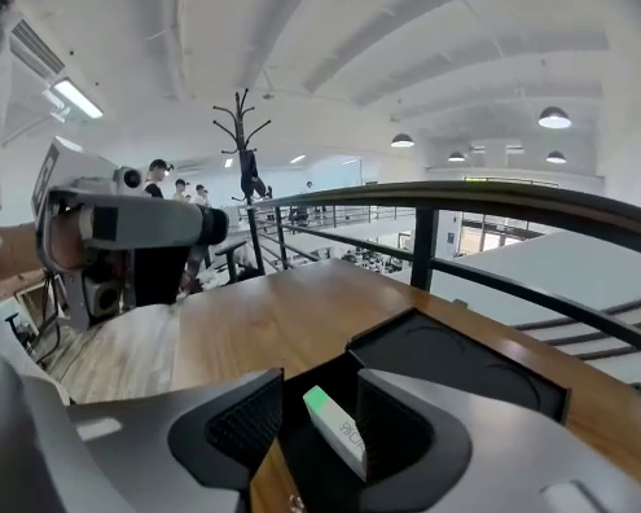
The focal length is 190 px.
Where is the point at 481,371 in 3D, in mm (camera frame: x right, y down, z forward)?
(182, 125, 160)

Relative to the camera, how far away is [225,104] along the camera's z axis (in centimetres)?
305.6

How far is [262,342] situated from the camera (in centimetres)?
34.6

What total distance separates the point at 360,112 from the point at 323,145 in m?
1.240

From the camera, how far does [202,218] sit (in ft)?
0.328

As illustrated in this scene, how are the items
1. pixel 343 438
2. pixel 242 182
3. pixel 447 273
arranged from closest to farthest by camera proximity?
pixel 343 438, pixel 447 273, pixel 242 182

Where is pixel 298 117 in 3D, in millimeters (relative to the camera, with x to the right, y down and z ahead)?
(-459, -2916, 3679)

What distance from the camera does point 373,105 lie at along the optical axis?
3961 millimetres

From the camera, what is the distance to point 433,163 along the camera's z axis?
16.700 feet

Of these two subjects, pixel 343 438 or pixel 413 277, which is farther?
pixel 413 277

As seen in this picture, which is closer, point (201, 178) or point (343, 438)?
point (343, 438)

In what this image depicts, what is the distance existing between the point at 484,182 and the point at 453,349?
0.375 meters

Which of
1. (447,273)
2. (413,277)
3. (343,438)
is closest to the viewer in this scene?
(343,438)

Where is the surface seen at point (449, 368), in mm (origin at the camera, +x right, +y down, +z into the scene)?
(147, 124, 175)

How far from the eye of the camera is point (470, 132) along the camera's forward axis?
12.761ft

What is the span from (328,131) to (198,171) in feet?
9.542

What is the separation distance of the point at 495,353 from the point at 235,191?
4.825 m

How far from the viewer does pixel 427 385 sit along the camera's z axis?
71 mm

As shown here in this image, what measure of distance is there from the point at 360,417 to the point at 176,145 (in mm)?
4710

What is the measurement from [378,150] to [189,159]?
432.4cm

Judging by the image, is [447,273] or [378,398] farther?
[447,273]

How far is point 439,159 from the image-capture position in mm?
4971

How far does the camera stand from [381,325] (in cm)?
25.5
